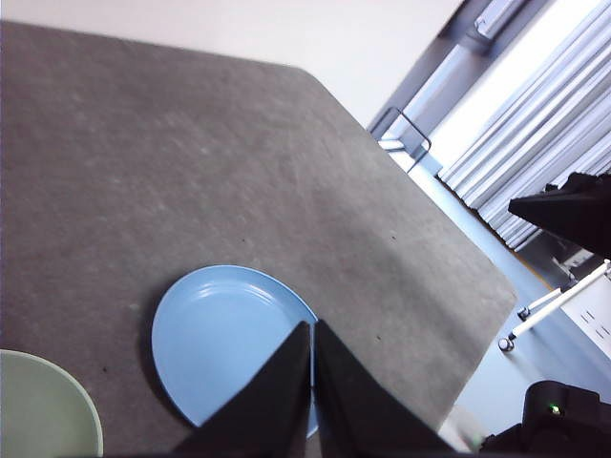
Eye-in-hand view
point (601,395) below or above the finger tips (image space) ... below
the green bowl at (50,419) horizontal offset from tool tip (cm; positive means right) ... -20
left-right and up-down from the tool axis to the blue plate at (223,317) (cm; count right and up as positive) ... [-10, -18]
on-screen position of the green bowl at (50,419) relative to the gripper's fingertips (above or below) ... below
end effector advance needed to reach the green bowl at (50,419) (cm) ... 15
